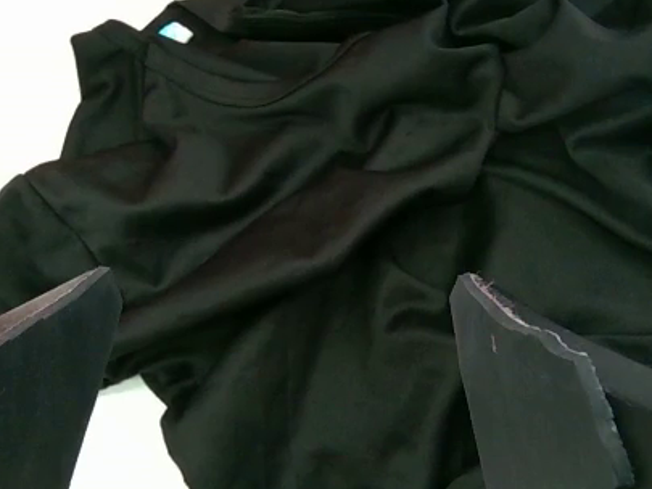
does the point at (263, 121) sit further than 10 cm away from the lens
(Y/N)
Y.
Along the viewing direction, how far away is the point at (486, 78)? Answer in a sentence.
From where the picture was taken, the point at (486, 78) is about 27.8 cm away.
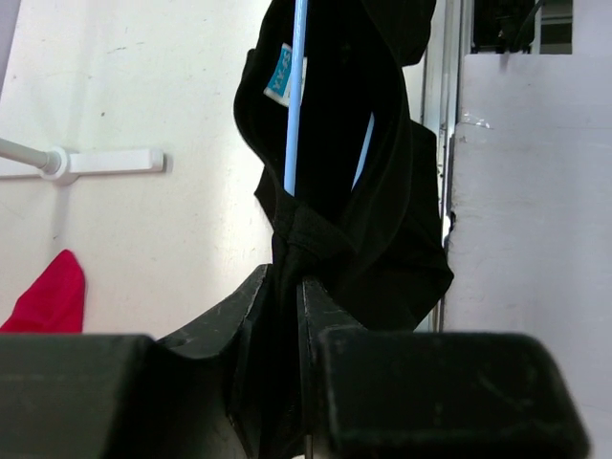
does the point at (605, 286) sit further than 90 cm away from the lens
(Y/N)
N.
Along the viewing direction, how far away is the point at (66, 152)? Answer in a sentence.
From where the picture was taken, the point at (66, 152) is about 56.1 cm away.
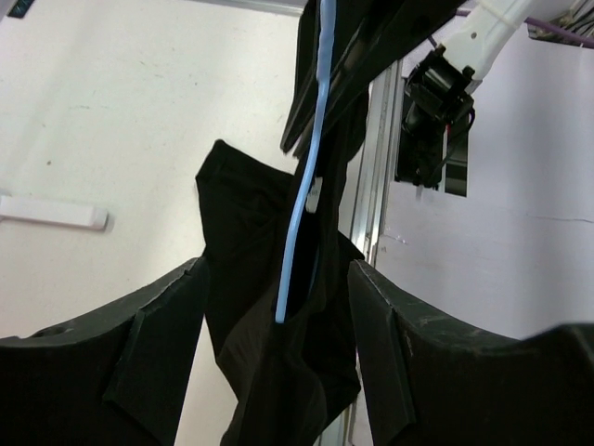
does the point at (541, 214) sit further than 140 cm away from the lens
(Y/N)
N.
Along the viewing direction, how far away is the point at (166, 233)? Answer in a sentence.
From where the picture was taken, the point at (166, 233) is about 53.0 cm away.
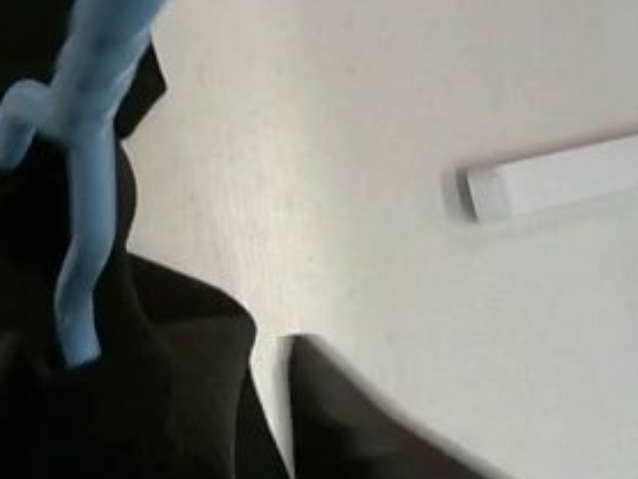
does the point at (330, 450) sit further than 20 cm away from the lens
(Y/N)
N.
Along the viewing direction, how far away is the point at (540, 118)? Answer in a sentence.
From where the picture was taken, the point at (540, 118) is about 53.4 cm away.
